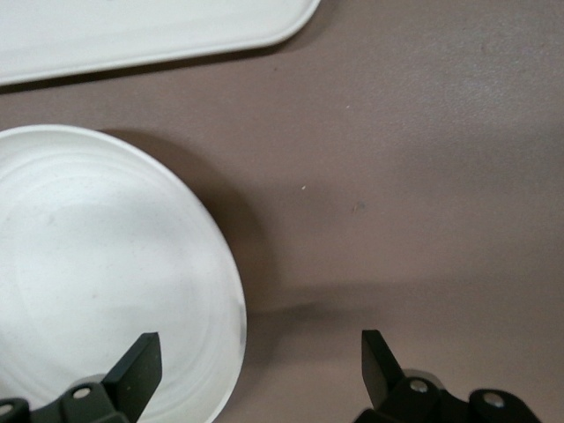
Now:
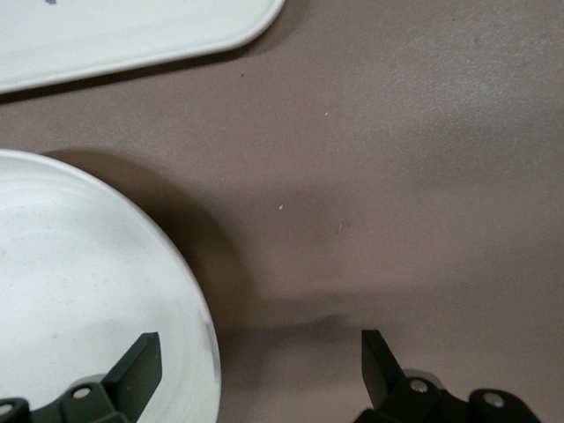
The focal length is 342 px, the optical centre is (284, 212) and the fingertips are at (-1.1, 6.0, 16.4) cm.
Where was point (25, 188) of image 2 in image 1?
[76, 161]
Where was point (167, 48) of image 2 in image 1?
[210, 42]
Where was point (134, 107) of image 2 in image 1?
[176, 93]
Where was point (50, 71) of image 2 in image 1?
[104, 59]
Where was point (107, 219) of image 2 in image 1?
[148, 193]
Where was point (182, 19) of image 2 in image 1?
[224, 18]
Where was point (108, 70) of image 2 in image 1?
[157, 60]
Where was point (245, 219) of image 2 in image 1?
[271, 197]
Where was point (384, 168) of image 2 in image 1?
[396, 157]
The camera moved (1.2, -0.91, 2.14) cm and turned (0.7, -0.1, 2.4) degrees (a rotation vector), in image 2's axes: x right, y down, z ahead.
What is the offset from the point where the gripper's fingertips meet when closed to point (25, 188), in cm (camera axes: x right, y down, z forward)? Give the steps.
Same point in image 1: (76, 161)
Lens distortion: small
With the camera's turn undone = (76, 161) rotated by (-0.7, 0.1, -2.4) degrees = (75, 174)
Shift in x = 75 - 25 = 50 px
Pixels from centre = 75 - 284 = -209 px
Depth = (focal length * move right - pixels from centre * move ahead) / shift = (342 * 1.2 - (-209) * 2.14) / 50 = (410.4 - (-447.26)) / 50 = 857.66 / 50 = 17.2 cm
Right of the camera ~ -13.2 cm
Down from the camera ~ -1.3 cm
Offset = (right, down, depth) - fingertips = (-13.2, -1.3, 17.2) - (-1.1, 6.0, 16.4) = (-12.1, -7.3, 0.8) cm
Would the fingertips close on that exact spot? no
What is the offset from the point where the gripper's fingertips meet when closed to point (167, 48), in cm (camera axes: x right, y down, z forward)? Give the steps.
Same point in image 1: (210, 42)
Lens distortion: small
With the camera's turn undone = (210, 42) rotated by (-0.7, 0.1, -2.4) degrees = (204, 50)
Shift in x = 204 - 167 = 37 px
Pixels from centre = 204 - 284 = -80 px
Depth = (focal length * move right - pixels from centre * move ahead) / shift = (342 * 1.2 - (-80) * 2.14) / 37 = (410.4 - (-171.2)) / 37 = 581.6 / 37 = 15.7 cm
Right of the camera = (x - centre x) * depth / focal length = (167 - 284) * 15.7 / 342 = -5.4 cm
Down from the camera = (y - centre y) * depth / focal length = (48 - 212) * 15.7 / 342 = -7.5 cm
Offset = (right, down, depth) - fingertips = (-5.4, -7.5, 15.7) - (-1.1, 6.0, 16.4) = (-4.3, -13.5, -0.7) cm
Would the fingertips close on that exact spot? no
